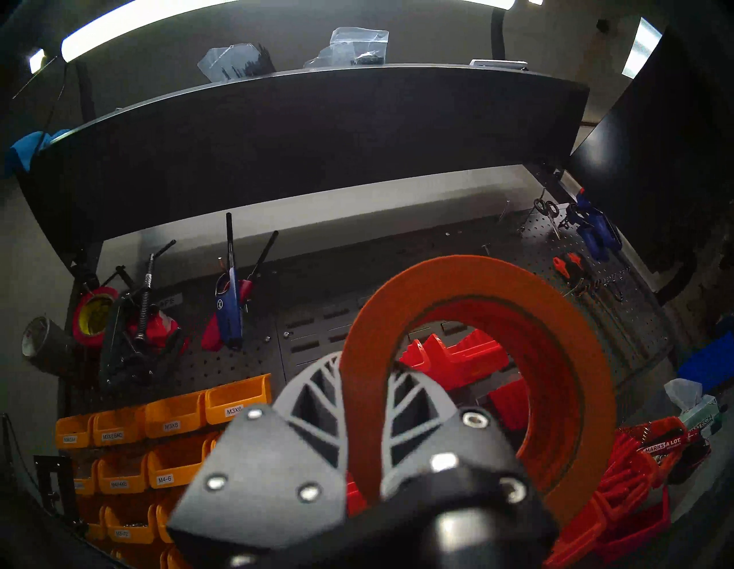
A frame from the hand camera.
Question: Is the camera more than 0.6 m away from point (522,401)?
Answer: no

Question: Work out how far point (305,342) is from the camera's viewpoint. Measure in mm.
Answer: I'd say 522 mm.

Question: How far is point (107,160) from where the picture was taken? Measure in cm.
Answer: It's 45.5 cm away.

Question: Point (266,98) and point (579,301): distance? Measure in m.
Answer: 0.801 m

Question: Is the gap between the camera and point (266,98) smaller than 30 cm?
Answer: no

